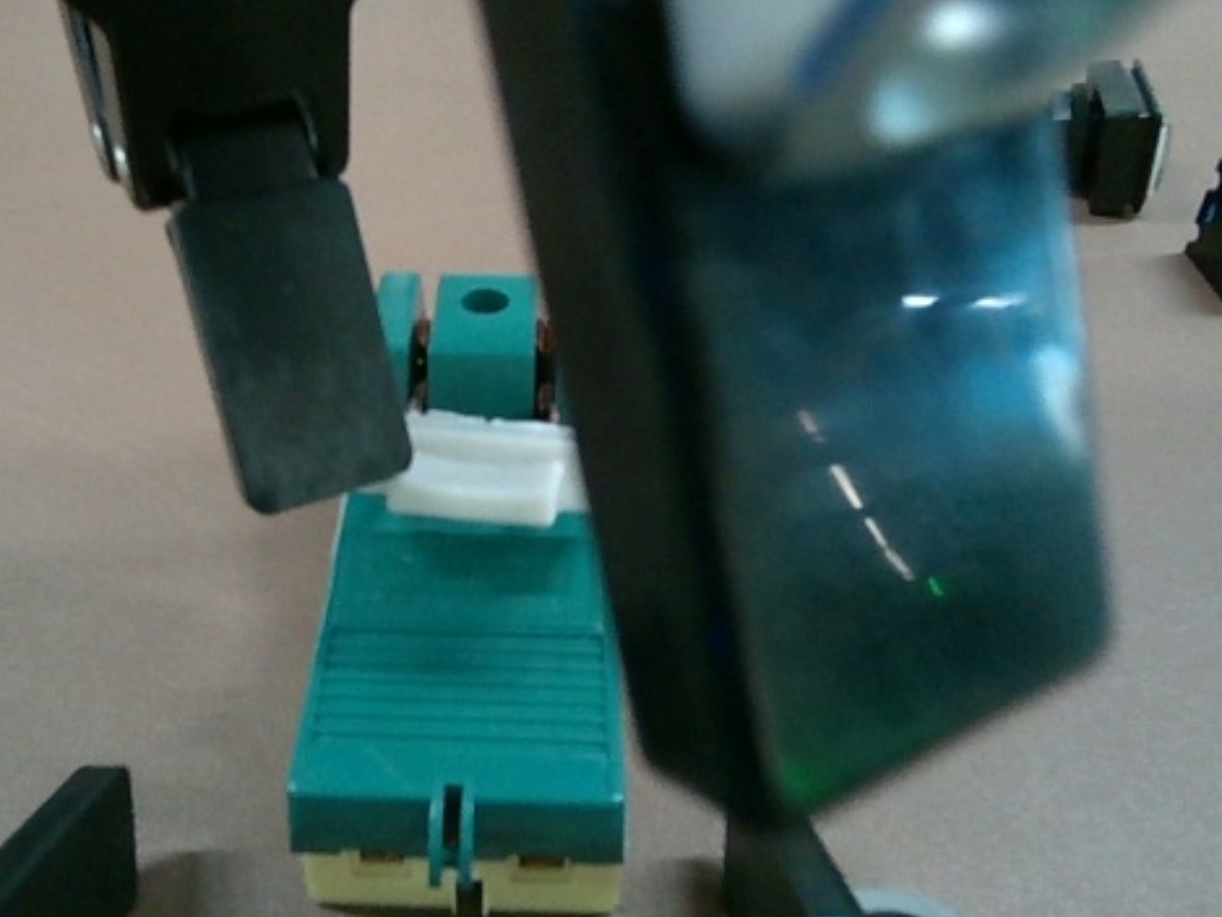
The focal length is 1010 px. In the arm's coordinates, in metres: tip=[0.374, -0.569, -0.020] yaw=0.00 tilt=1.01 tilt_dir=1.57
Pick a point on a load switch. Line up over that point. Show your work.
Load switch: pixel (459, 683)
Spot straight below the gripper: (429, 828)
Error right in the image ~ 0.006 m
Error up in the image ~ -0.002 m
Image right, in the arm's axes = (cos(yaw), sin(yaw)) = (cos(0.00), sin(0.00)) = (1.000, 0.000)
Image up, in the arm's axes = (-sin(yaw), cos(yaw)) = (0.000, 1.000)
Move = error right * image right + error up * image up = 0.006 * (1.000, 0.000) + (-0.002) * (0.000, 1.000) = (0.006, -0.002) m
Goal = tip + move = (0.374, -0.569) + (0.006, -0.002) = (0.380, -0.571) m
Distance to move = sqrt(0.006**2 + (-0.002)**2) = 0.006 m
Lined up before moving (within 0.02 m)? 0.006 < 0.02, so yes
